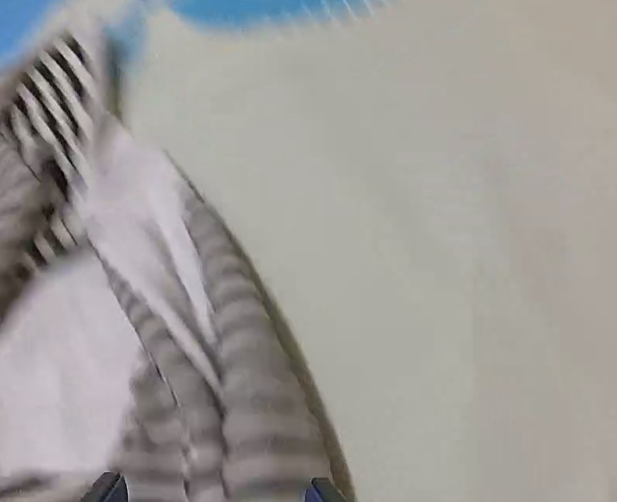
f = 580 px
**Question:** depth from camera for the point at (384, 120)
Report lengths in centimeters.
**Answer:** It's about 31.9 centimeters away.

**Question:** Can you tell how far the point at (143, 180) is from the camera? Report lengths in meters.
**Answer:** The camera is 0.329 meters from the point at (143, 180).

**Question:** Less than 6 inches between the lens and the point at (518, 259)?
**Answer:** no

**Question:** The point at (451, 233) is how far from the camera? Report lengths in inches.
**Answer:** Depth: 10.5 inches.

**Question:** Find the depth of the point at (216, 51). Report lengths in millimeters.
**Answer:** 402 millimeters, roughly.

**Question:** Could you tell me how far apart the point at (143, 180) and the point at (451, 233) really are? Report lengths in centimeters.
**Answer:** It comes to 17.4 centimeters.

